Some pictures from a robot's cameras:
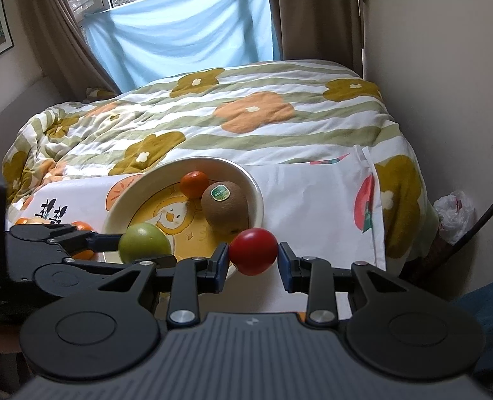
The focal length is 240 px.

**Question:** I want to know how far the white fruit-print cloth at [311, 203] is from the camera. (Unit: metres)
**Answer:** ~0.279 m

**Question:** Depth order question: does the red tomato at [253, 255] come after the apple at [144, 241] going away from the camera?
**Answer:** no

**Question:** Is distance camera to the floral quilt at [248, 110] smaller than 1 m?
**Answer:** yes

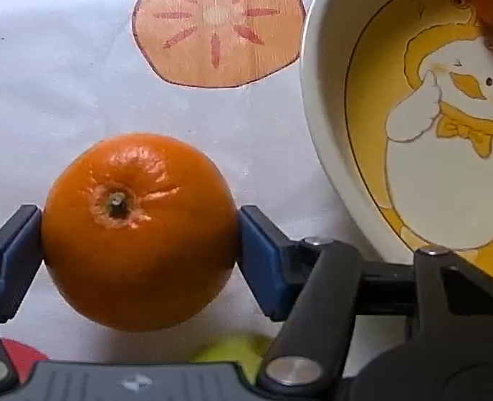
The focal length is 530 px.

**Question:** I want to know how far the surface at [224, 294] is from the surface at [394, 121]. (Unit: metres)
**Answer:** ~0.095 m

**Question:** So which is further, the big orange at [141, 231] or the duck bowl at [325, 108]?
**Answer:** the duck bowl

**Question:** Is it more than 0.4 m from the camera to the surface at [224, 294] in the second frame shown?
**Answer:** no

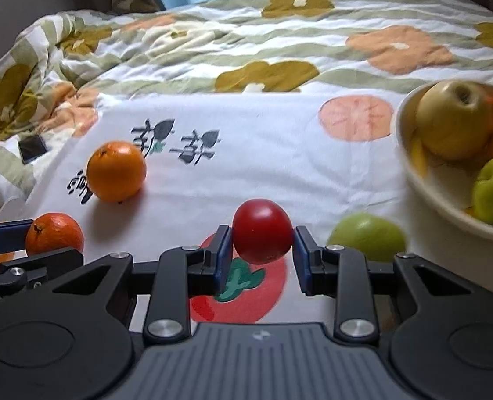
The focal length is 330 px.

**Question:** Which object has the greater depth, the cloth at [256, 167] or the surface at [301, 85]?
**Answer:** the surface at [301, 85]

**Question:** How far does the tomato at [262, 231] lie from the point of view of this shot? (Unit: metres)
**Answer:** ~0.137 m

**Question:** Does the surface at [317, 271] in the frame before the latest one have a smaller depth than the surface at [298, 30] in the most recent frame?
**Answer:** yes

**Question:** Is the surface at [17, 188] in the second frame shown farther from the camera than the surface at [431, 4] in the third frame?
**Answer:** no

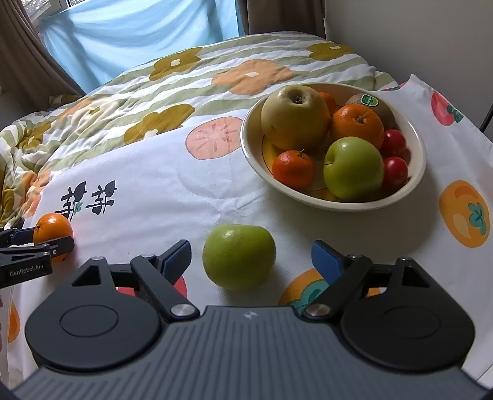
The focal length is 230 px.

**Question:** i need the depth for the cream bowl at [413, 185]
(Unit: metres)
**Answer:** ~0.165 m

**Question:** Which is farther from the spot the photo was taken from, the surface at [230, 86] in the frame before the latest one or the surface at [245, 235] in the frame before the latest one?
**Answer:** the surface at [230, 86] in the frame before the latest one

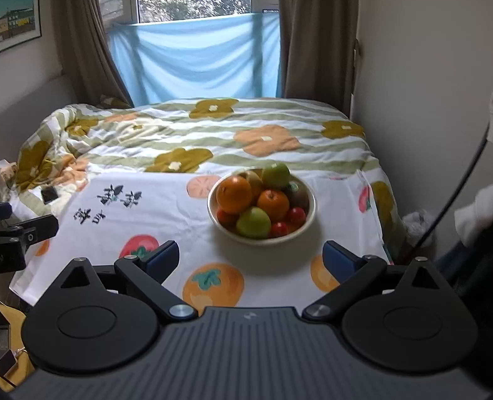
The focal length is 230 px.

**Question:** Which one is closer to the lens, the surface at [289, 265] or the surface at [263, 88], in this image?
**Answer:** the surface at [289, 265]

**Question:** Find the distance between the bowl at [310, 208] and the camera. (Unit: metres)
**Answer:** ~0.423 m

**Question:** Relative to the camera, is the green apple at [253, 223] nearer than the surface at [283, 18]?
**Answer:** yes

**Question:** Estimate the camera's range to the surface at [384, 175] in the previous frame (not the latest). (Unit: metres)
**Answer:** ~0.182 m

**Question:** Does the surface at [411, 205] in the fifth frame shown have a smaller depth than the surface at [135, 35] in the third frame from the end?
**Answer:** yes

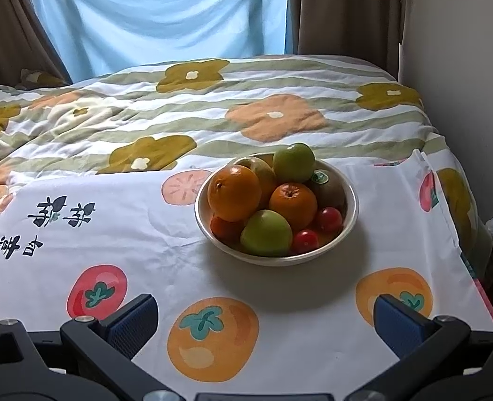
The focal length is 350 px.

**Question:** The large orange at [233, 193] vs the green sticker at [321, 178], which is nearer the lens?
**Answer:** the large orange

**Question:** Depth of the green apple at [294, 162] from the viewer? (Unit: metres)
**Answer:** ~0.432 m

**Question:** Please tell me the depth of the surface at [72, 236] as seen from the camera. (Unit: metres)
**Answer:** ~0.463 m

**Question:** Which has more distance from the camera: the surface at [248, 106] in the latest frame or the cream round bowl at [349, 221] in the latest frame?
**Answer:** the surface at [248, 106] in the latest frame

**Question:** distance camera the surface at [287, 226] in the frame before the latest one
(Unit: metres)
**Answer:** ~0.401 m

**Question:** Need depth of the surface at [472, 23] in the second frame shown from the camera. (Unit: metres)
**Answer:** ~0.231 m

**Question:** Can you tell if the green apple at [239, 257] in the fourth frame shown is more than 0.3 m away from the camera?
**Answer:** no

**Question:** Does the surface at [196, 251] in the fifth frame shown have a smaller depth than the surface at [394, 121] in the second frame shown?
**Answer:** no

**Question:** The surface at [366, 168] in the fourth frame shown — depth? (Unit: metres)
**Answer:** ~0.169 m

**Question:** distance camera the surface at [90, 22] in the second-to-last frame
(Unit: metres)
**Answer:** ~1.035 m

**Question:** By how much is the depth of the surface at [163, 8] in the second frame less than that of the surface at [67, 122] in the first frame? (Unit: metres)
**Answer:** 0.844 m

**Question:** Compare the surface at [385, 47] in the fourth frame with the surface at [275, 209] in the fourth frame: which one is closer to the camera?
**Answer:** the surface at [275, 209] in the fourth frame

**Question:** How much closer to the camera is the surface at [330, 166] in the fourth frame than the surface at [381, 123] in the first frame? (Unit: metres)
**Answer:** 0.425 m

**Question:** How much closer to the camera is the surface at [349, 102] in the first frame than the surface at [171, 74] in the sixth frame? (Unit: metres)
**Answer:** 0.628 m

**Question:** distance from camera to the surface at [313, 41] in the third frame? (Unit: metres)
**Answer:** ~0.816 m

